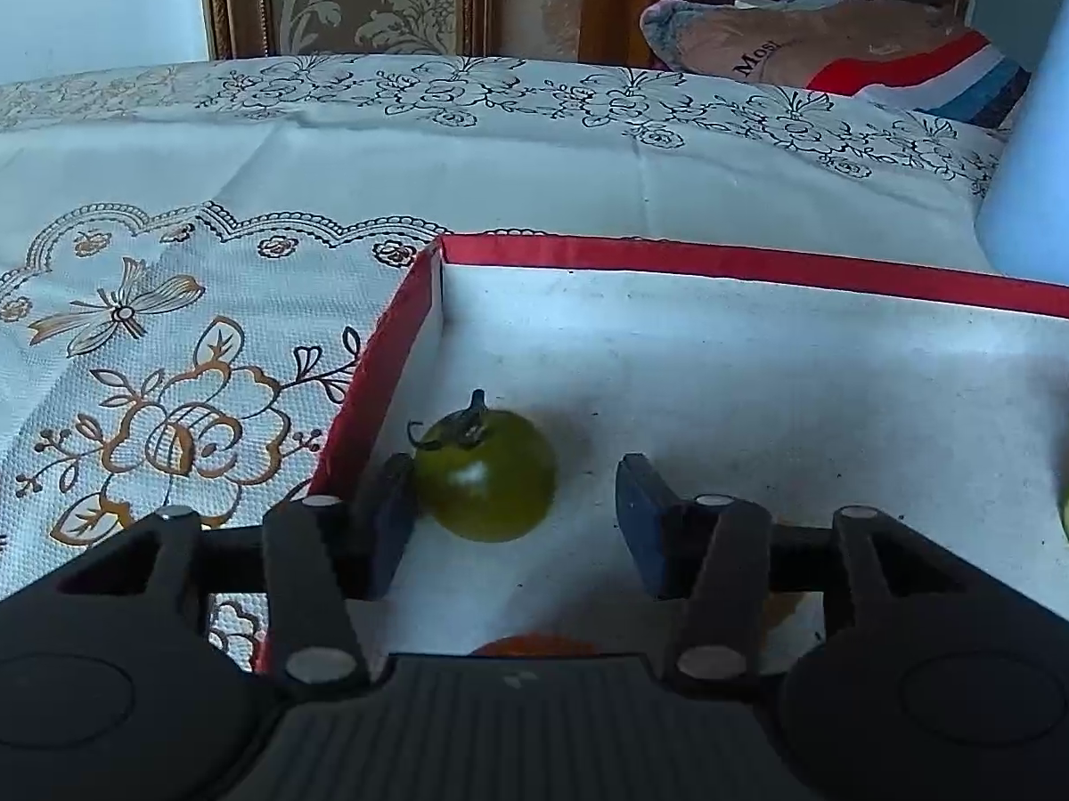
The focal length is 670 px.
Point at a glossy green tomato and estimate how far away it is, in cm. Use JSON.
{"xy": [485, 473], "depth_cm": 14.0}
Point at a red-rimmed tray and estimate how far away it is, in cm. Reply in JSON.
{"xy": [791, 264], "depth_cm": 21.2}
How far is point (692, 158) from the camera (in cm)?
35.0
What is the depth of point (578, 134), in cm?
36.7
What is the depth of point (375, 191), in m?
0.305
